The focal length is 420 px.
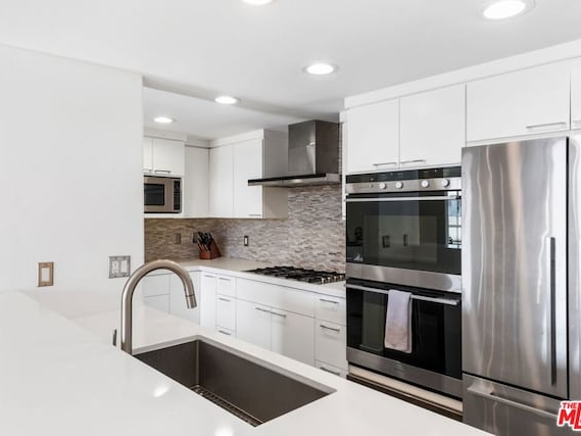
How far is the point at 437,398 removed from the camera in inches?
93.1

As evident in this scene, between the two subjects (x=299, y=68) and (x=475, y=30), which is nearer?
(x=475, y=30)

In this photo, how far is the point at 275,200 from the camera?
4091 millimetres

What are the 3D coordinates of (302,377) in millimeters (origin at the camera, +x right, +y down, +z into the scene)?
(39, 505, 1335)

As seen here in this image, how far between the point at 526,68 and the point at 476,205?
27.3 inches

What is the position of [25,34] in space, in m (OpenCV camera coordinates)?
(-1.15, -0.79, 1.79)

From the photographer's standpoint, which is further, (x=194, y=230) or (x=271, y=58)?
(x=194, y=230)

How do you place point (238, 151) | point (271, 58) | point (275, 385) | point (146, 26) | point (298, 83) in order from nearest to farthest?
point (275, 385) < point (146, 26) < point (271, 58) < point (298, 83) < point (238, 151)

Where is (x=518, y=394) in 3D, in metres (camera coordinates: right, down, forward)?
(1.08, 0.84, 2.03)

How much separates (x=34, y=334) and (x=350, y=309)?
6.33ft

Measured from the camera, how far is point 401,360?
97.7 inches

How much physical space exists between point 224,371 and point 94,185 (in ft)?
3.91

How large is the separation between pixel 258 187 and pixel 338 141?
0.88 metres

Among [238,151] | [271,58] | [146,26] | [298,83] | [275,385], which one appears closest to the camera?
[275,385]

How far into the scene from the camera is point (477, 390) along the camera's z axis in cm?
215

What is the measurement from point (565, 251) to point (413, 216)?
770 millimetres

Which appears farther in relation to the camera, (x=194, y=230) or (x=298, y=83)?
(x=194, y=230)

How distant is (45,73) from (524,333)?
2603 millimetres

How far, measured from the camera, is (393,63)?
7.17 ft

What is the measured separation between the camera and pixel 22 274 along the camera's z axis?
1.93m

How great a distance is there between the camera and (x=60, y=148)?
6.69 ft

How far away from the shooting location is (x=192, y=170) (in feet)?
14.6

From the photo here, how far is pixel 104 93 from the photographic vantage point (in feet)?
7.15
